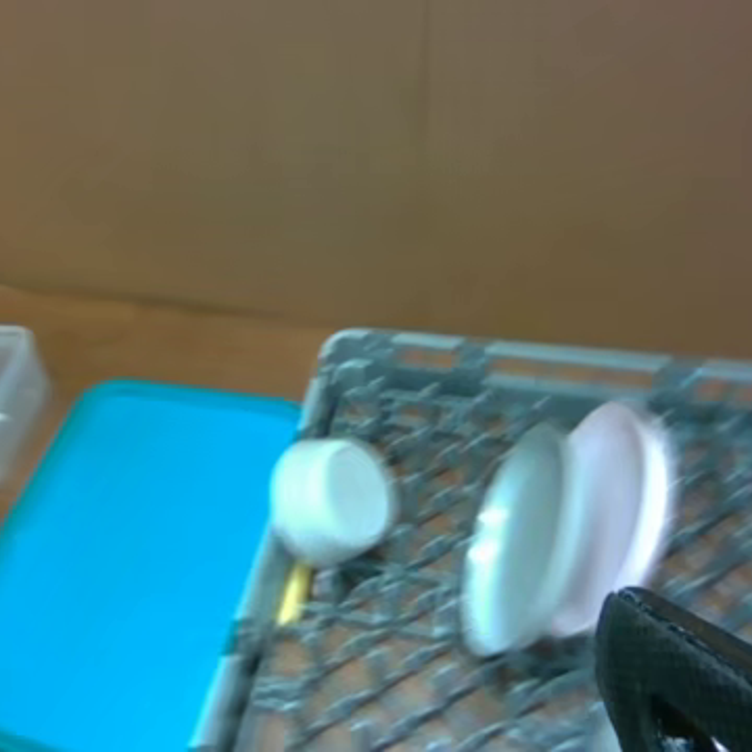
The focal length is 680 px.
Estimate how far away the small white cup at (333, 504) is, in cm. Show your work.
Real size ≈ 10.7 cm
Edges: (333, 439), (333, 565)
Apparent size = 565 − 439 = 126 px
Distance = focal length × real size ÷ apparent size = 680 × 10.7 ÷ 126 = 57.7 cm
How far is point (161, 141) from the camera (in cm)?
75.9
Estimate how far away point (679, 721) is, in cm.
8.0
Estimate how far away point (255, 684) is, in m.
0.579
